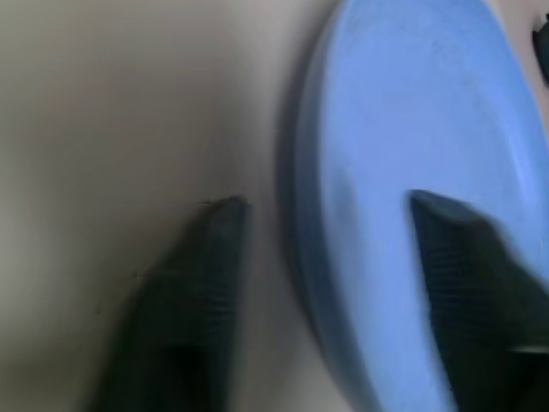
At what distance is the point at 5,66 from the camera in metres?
0.080

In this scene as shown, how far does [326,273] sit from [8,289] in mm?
67

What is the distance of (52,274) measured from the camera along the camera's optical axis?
81 mm

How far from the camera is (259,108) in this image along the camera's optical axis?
0.123 m

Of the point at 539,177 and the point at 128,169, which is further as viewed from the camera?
the point at 539,177

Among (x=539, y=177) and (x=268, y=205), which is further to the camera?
(x=539, y=177)

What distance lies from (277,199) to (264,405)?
4.9 cm

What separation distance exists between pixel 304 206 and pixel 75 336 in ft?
0.199

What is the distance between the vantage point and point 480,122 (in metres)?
0.225

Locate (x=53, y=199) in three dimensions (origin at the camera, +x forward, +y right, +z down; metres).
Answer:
(0.083, -0.040, -0.001)

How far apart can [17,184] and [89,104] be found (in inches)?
0.84

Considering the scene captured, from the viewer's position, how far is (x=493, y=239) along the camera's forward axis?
0.255ft

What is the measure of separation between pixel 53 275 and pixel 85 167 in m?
0.021

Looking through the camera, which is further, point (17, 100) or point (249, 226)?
point (249, 226)

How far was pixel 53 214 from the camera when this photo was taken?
82 mm

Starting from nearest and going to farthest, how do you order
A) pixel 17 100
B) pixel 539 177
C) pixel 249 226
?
pixel 17 100 → pixel 249 226 → pixel 539 177

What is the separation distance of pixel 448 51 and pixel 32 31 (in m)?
0.181

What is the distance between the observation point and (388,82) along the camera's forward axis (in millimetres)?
175

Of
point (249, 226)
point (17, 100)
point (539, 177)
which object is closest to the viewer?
point (17, 100)

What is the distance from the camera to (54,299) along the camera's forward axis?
0.080 m

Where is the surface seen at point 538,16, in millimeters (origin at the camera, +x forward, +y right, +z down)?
(424, 254, -182)

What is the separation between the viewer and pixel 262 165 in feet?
0.392

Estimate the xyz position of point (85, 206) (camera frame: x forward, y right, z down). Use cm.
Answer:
(8.6, -3.6, 0.0)
